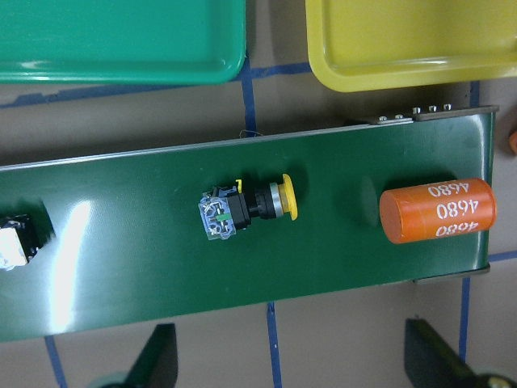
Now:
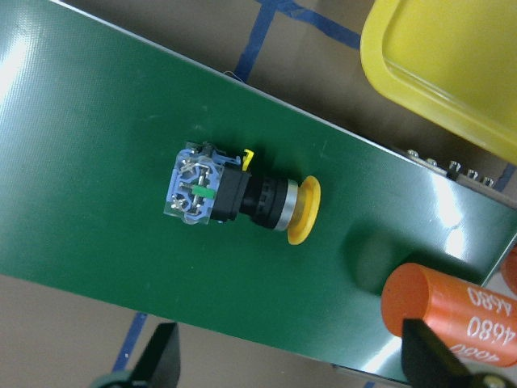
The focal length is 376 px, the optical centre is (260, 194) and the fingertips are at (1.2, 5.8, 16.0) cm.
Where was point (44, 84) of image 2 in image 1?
[112, 203]
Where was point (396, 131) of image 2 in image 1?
[373, 105]
